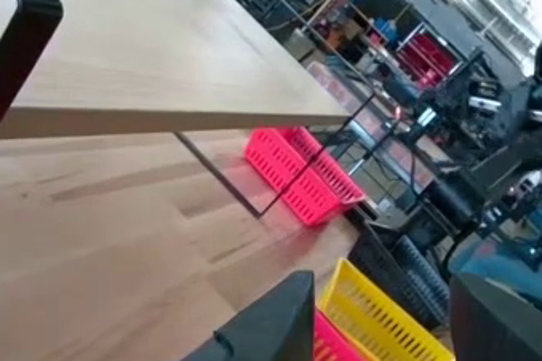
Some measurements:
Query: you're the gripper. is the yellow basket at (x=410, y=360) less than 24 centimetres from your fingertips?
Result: nope
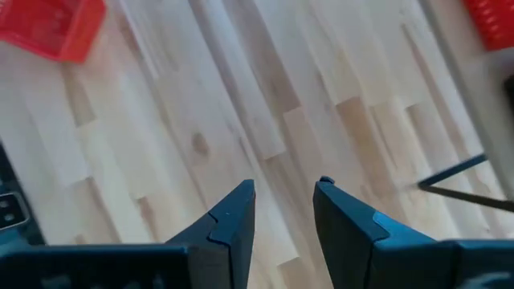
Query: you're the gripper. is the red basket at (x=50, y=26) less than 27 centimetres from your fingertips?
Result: nope
